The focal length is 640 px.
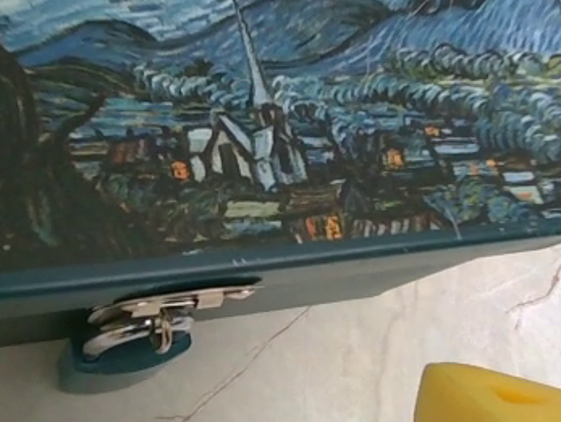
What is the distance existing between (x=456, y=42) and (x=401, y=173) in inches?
1.24

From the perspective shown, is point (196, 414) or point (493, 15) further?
point (196, 414)

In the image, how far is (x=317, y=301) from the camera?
17.1 cm

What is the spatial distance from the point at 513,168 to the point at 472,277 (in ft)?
0.303

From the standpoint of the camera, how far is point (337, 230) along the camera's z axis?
0.311ft

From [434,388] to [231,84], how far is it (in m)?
0.052

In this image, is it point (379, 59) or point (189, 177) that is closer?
point (189, 177)

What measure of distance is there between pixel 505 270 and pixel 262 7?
0.444 feet

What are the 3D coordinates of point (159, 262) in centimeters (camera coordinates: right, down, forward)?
(-1.6, 0.7, 8.2)

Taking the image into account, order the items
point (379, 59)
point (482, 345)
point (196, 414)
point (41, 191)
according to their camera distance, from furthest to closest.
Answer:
1. point (482, 345)
2. point (196, 414)
3. point (379, 59)
4. point (41, 191)

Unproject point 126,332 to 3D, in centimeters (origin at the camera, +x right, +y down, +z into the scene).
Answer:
(-2.6, 2.0, 10.6)

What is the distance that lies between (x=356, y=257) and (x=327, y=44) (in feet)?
0.116

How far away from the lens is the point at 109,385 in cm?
14.4

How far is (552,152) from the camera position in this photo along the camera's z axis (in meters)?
0.119

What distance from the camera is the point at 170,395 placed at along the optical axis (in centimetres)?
15.1

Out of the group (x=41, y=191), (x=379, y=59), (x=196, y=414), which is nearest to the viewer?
(x=41, y=191)

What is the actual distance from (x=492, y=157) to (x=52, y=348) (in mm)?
101

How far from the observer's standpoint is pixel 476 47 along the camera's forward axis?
12.0 centimetres

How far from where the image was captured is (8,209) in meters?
0.075

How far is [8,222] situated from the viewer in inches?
2.93

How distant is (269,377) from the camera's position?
0.163 m

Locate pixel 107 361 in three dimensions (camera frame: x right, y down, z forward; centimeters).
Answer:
(-3.2, 2.8, 11.8)

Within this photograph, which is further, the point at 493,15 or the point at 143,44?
the point at 493,15
